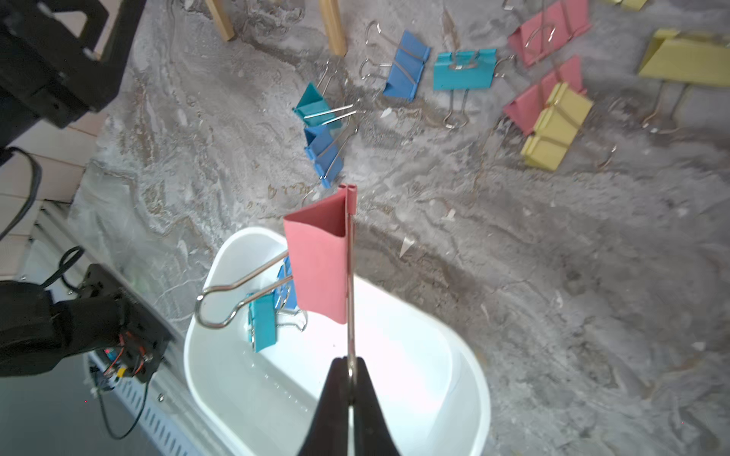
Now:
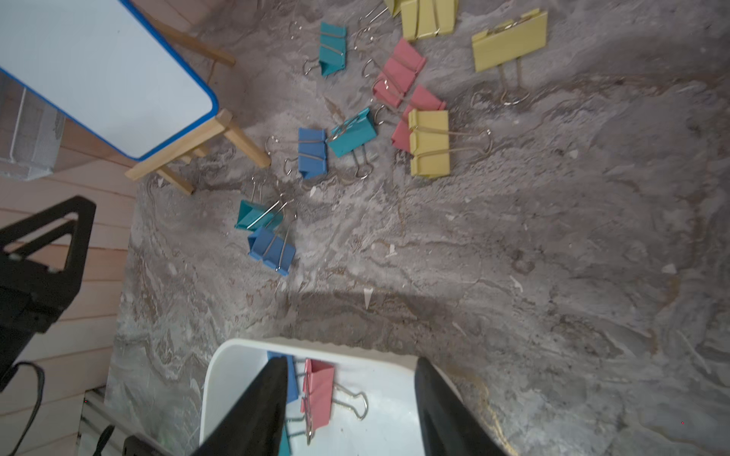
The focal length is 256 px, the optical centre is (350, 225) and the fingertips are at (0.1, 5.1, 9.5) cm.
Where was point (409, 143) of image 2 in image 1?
[537, 118]
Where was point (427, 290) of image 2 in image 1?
[469, 267]
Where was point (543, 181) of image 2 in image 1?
[637, 222]
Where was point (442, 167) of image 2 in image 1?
[553, 160]
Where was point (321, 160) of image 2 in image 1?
[413, 82]
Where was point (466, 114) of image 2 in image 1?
[598, 116]
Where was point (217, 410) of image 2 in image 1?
[219, 282]
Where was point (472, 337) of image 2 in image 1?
[494, 323]
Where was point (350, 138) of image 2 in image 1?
[461, 76]
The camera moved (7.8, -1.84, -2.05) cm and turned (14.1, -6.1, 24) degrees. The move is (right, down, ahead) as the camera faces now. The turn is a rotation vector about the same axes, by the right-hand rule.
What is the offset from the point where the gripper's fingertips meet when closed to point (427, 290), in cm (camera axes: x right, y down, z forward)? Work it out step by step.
In image 1: (469, 267)
Lens distortion: small
With the camera's turn undone = (469, 267) rotated by (-14.1, 6.1, -24) degrees = (532, 272)
Disparity in x = 532 − 427 = 105 px
Pixels from centre = 532 − 350 = 182 px
Depth = (focal length × move right − pixels from centre × move ahead) / disparity = (256 × 7.8 − 182 × (-2.05)) / 105 = (1996.8 − (-373.1)) / 105 = 2369.9 / 105 = 22.6 cm
Right of the camera ≈ 6.8 cm
Down from the camera ≈ 5.4 cm
Offset = (right, down, depth) − fingertips = (6.8, 5.4, 22.6) − (0.1, 5.1, 9.5) = (6.7, 0.3, 13.1) cm
Between the fingers? no
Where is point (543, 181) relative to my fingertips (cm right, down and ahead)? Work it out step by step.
In image 1: (637, 222)
Lens distortion: small
With the camera's turn undone = (637, 222) rotated by (-14.1, 6.1, -24) degrees = (678, 152)
Disparity in x = 678 − 543 = 135 px
Pixels from centre = 678 − 350 = 328 px
Depth = (focal length × move right − pixels from centre × move ahead) / disparity = (256 × 7.8 − 328 × (-2.05)) / 135 = (1996.8 − (-672.4)) / 135 = 2669.2 / 135 = 19.8 cm
Right of the camera ≈ 15.0 cm
Down from the camera ≈ -3.2 cm
Offset = (right, down, depth) − fingertips = (15.0, -3.2, 19.8) − (0.1, 5.1, 9.5) = (14.9, -8.3, 10.3) cm
Between the fingers? no
